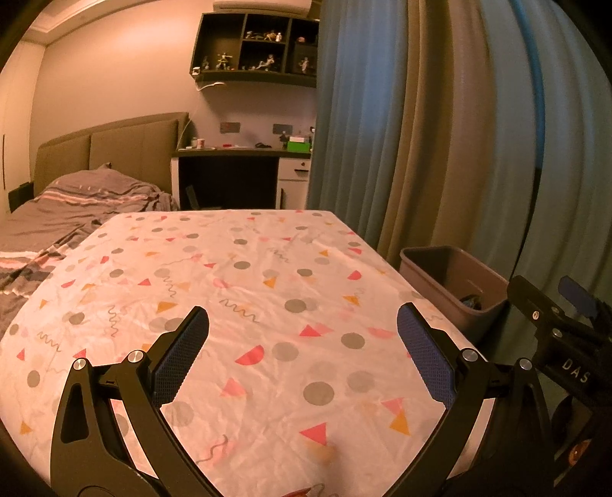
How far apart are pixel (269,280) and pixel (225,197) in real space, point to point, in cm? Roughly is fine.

Just about 144 cm.

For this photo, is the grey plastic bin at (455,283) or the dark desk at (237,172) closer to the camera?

Looks like the grey plastic bin.

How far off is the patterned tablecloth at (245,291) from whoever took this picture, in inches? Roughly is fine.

14 in from the camera.

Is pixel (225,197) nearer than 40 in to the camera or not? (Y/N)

N

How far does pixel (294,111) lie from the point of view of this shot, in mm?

Depth: 1818 mm.

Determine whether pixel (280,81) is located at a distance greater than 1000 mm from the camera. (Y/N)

Y

